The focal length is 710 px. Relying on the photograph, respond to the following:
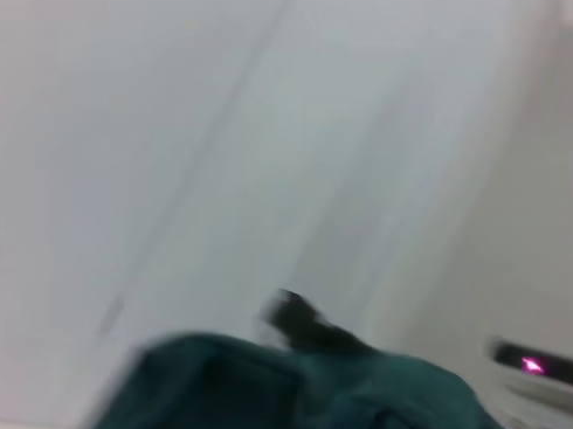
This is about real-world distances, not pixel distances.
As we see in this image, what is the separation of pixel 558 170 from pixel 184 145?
1.146 m

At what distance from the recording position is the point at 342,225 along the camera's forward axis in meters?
1.081

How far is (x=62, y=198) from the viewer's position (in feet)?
1.936

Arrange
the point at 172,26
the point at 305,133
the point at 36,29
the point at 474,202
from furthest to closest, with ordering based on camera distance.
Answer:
1. the point at 474,202
2. the point at 305,133
3. the point at 172,26
4. the point at 36,29

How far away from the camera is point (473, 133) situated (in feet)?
4.687

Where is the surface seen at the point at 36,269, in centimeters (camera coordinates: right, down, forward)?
(-21.2, 4.7, 59.8)

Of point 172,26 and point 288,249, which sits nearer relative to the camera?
point 172,26

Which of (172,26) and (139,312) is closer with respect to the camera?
(172,26)

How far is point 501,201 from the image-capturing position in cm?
161.2

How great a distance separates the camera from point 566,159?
5.278 feet

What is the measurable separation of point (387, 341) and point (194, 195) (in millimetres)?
888

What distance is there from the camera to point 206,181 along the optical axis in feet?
2.455

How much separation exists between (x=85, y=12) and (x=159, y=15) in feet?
0.262

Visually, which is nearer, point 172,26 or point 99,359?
point 172,26

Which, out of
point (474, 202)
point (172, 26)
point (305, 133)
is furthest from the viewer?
point (474, 202)

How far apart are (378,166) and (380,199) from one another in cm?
7.9

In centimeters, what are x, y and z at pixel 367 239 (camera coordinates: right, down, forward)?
(13.5, 4.1, 119.0)

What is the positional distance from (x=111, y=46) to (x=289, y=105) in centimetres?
29.4

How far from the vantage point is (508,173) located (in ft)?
5.328

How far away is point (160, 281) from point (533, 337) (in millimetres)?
1023

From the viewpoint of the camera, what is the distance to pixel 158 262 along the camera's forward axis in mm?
736

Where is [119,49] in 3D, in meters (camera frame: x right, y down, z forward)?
(-0.136, -0.134, 0.579)

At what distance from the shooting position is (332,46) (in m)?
0.855
